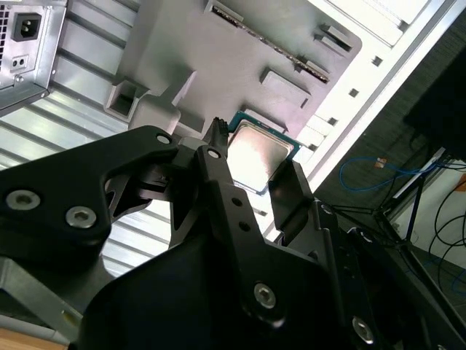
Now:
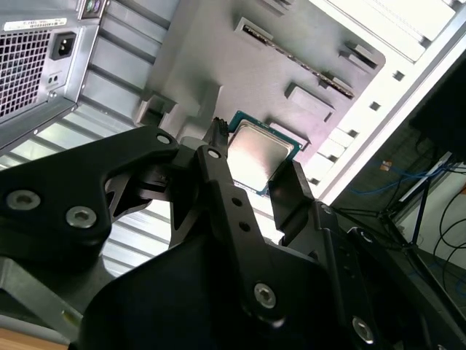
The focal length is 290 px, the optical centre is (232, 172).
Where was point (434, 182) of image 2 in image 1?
[429, 179]
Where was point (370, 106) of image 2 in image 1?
[350, 93]
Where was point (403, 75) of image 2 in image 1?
[381, 60]
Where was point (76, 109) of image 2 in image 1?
[47, 95]
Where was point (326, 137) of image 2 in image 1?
[304, 124]
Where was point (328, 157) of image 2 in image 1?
[308, 146]
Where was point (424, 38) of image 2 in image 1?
[401, 21]
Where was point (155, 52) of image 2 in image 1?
[125, 35]
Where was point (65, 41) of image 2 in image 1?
[29, 23]
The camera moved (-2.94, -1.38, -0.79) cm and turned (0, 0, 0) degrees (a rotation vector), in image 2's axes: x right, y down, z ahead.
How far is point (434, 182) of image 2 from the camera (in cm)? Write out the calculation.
In image 1: (429, 179)
Lens distortion: small
With the camera's turn undone = (429, 179) rotated by (0, 0, 0) degrees = (429, 179)
Shift in x = 429 − 434 = -5 px, too small to triangulate
Estimated depth ≈ 122.0 cm
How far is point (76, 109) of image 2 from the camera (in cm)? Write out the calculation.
In image 1: (47, 95)
Lens distortion: small
With the camera's turn undone = (47, 95) rotated by (0, 0, 0) degrees = (47, 95)
Shift in x = 47 − 76 = -29 px
Pixels from centre = 47 − 232 = -185 px
Depth = (focal length × move right − pixels from centre × move ahead) / shift = (290 × (-2.94) − (-185) × (-0.79)) / (-29) = (-852.6 − 146.15) / (-29) = -998.75 / (-29) = 34.4 cm
